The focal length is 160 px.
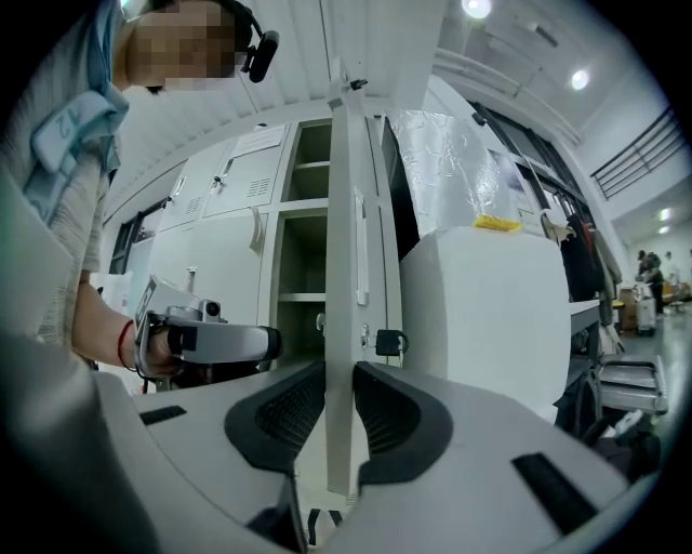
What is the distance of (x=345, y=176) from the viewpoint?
0.408 ft

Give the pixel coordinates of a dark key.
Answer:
[391, 343]

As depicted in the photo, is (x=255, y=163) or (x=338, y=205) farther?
(x=255, y=163)

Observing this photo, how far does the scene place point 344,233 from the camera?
4.64 inches

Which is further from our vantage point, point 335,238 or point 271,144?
point 271,144

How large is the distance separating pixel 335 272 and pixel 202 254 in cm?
48.5

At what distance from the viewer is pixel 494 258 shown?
0.276 m

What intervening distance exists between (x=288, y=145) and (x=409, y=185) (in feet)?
1.387

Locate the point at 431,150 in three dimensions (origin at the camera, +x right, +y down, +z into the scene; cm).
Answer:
(30.7, -45.3, 43.5)

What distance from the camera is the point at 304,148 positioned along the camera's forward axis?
56.1 cm

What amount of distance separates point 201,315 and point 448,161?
734mm

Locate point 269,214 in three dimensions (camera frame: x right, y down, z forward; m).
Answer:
(-0.194, -0.176, 0.392)

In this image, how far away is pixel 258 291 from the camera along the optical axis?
354 millimetres

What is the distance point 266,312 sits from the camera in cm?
34.4

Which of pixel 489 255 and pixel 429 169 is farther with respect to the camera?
pixel 429 169

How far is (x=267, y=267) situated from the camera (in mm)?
364

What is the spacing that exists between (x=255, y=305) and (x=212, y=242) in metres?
0.242

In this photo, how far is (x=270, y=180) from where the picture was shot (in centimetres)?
41.8
